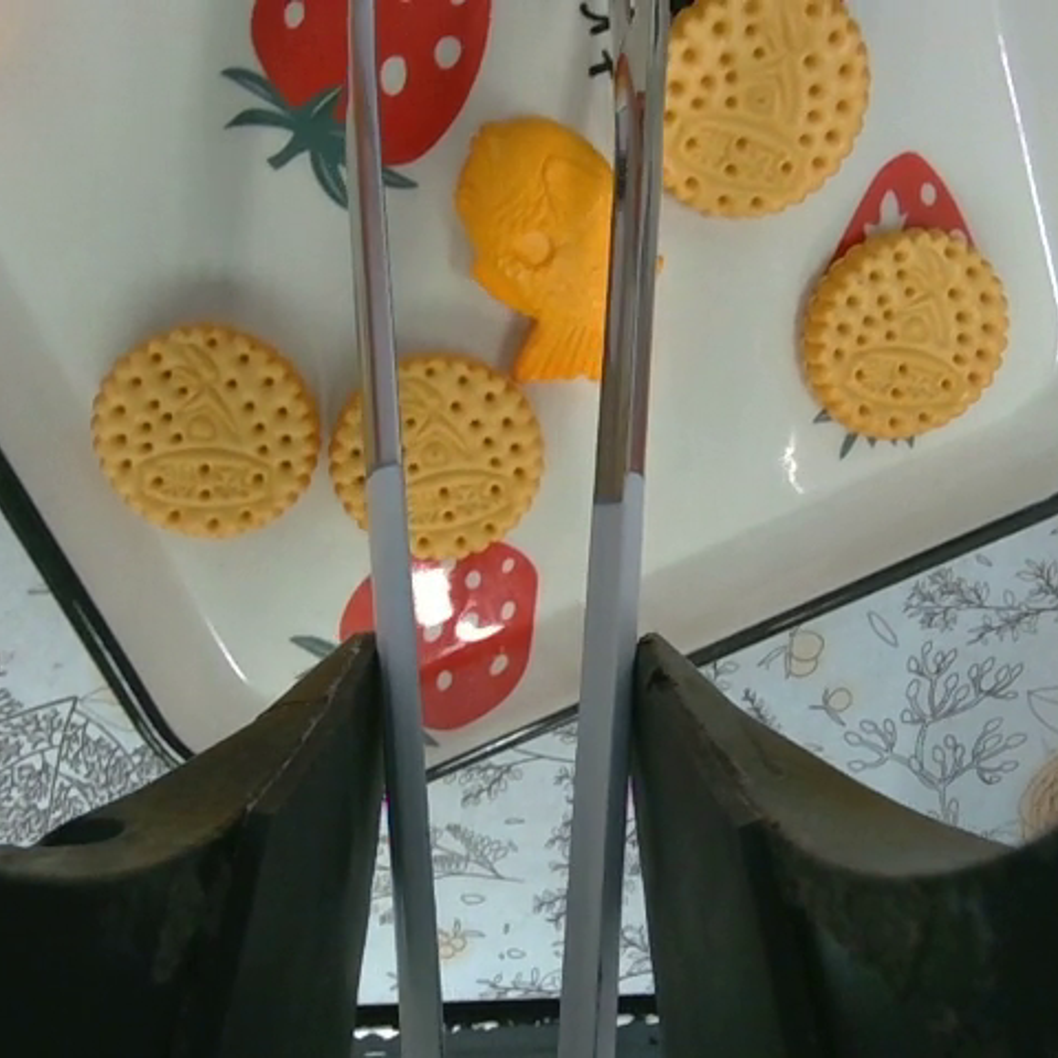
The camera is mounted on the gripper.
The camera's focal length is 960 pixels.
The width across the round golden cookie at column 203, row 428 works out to 5 cm.
